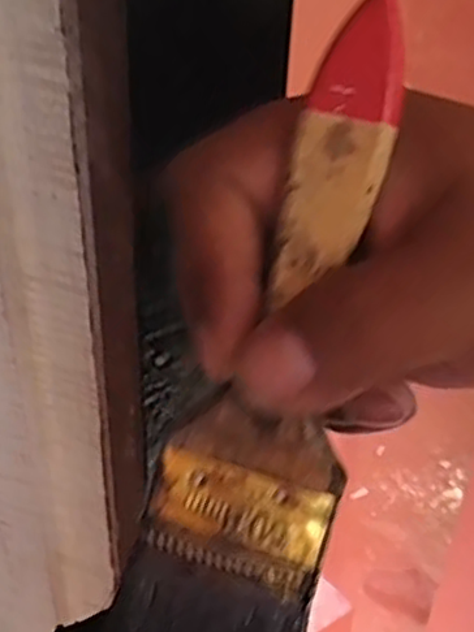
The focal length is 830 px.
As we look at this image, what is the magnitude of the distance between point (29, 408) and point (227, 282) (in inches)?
7.87

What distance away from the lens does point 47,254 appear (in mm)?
314

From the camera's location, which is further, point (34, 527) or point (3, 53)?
point (34, 527)

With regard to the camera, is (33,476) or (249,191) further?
(33,476)

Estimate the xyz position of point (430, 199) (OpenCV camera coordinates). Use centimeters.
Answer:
(4.2, -2.5, 18.1)

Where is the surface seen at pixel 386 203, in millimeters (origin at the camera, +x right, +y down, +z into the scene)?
(33, -25, 185)

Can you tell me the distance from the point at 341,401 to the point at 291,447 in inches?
0.71

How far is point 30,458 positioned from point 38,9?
0.626 ft

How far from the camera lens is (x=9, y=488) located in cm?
38.4

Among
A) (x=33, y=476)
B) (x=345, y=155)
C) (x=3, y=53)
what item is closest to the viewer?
(x=345, y=155)

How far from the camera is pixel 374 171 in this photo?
0.17m

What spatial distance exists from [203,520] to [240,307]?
1.90 inches

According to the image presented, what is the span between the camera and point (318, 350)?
16.6 cm

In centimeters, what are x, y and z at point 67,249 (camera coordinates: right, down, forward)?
(-6.2, -2.4, 30.8)

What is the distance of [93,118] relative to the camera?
272 millimetres

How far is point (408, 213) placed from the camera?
7.22 inches

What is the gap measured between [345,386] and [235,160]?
5.4 centimetres

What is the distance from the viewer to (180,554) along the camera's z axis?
0.18 metres

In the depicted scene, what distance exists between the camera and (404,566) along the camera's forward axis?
79.42 inches

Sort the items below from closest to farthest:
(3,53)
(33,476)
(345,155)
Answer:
(345,155)
(3,53)
(33,476)

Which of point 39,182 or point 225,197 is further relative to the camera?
point 39,182

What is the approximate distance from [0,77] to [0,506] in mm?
205

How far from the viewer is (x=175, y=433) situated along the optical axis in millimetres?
183
